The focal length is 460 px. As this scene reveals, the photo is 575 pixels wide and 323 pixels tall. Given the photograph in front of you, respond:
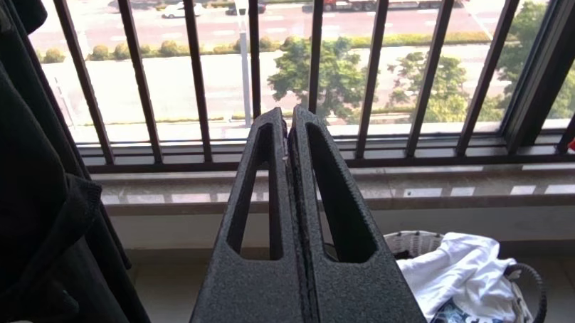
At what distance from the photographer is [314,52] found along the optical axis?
3.388 ft

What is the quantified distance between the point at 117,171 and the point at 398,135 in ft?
2.48

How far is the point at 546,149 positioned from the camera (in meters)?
1.26

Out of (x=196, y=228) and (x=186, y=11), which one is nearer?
(x=186, y=11)

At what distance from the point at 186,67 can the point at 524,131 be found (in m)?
0.87

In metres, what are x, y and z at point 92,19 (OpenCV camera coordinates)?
(-0.427, -0.311, 0.972)

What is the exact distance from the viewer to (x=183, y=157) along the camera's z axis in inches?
48.21

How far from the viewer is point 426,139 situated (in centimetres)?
126.0

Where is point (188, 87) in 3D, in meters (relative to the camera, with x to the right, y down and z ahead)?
(-0.243, -0.179, 1.113)

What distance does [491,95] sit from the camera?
4.021ft

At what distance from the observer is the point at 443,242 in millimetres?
1024

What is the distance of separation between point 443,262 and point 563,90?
0.57 m

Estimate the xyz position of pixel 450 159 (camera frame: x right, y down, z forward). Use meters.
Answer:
(0.417, -0.005, 1.246)

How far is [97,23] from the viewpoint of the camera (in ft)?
3.21

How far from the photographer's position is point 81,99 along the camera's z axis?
1.11 m

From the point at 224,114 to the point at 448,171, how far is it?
608 mm

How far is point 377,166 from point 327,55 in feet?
1.12

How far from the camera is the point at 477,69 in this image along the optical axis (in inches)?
44.42

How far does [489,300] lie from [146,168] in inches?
33.37
